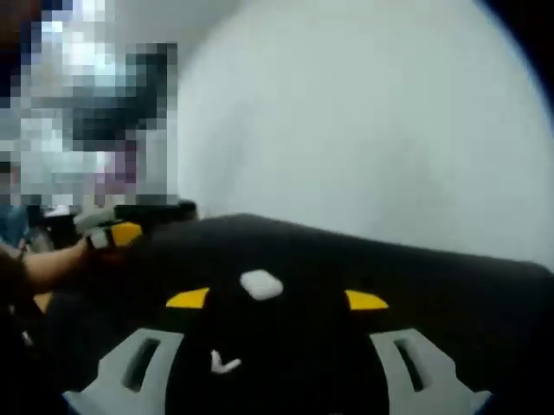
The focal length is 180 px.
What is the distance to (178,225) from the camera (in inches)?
23.61

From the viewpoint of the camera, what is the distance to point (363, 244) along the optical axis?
399 millimetres

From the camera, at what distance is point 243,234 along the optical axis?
0.504 meters

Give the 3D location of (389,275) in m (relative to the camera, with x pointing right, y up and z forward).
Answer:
(0.182, -0.108, 0.244)

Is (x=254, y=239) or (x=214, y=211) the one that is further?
(x=214, y=211)

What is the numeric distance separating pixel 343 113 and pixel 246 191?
0.529m

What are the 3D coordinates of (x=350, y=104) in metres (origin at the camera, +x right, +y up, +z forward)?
(0.203, 0.293, 0.422)

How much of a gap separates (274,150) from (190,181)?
94.6 cm

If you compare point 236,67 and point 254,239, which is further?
point 236,67

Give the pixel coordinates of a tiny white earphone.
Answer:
(218,367)

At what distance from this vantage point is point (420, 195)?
340 millimetres

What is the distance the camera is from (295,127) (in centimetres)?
56.9

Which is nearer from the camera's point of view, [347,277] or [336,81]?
[347,277]

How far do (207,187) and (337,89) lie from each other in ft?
3.029

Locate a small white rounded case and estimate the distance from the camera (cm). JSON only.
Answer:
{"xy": [260, 285], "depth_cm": 22.2}

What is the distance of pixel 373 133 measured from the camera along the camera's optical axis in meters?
0.398

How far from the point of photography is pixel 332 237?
46.6 centimetres

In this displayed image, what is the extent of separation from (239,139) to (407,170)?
0.695 metres

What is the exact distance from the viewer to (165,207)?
1.130m
